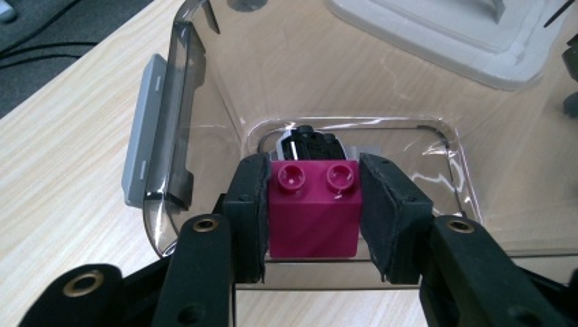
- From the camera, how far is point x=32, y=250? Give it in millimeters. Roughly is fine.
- 237 millimetres.
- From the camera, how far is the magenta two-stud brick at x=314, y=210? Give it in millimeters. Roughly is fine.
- 97 millimetres.
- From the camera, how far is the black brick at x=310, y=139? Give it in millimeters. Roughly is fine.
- 214 millimetres.
